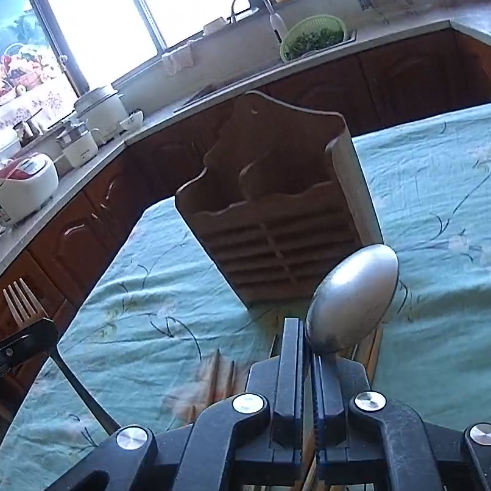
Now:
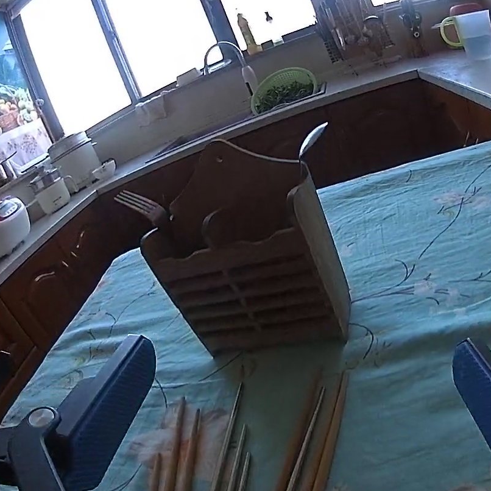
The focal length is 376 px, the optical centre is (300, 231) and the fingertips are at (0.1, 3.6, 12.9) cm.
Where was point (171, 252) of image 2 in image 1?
[206, 205]
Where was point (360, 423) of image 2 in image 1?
[394, 378]
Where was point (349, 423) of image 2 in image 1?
[383, 377]
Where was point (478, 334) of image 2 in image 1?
out of view
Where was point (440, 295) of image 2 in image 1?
[474, 252]
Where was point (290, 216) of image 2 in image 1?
[328, 169]
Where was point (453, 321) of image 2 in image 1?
[486, 280]
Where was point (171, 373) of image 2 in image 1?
[205, 325]
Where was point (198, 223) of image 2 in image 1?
[234, 176]
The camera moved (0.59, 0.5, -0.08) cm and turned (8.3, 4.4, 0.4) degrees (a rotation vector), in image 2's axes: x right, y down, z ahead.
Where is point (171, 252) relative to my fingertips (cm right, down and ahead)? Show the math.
Same point in image 1: (206, 205)
Lens distortion: small
Corrected for the turn = (206, 205) rotated by (-8.3, -4.4, -0.4) degrees = (175, 260)
Disparity in y = 260 − 252 = 8 px, too small to triangulate
Estimated depth ≈ 29.7 cm
Right of the camera ≈ -10.6 cm
Down from the camera ≈ 1.8 cm
From the fingertips = (right, down, depth) − fingertips = (-10.6, 1.8, 29.7) − (0.1, 3.6, 12.9) = (-10.7, -1.8, 16.8) cm
Between the fingers? no
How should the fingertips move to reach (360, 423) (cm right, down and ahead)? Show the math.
Same point in image 1: (394, 378)
Lens distortion: too large to triangulate
Estimated depth ≈ 21.9 cm
Right of the camera ≈ 3.9 cm
Down from the camera ≈ 12.5 cm
From the fingertips = (right, down, depth) − fingertips = (3.9, 12.5, 21.9) − (0.1, 3.6, 12.9) = (3.8, 8.9, 9.0) cm
Between the fingers? no
